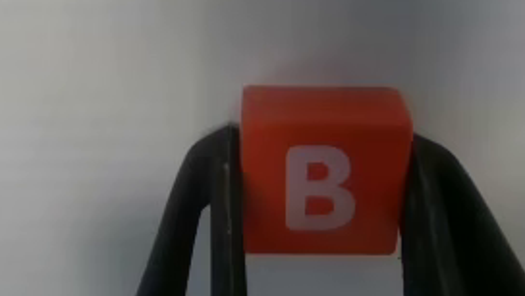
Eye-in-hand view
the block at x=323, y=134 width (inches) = 1
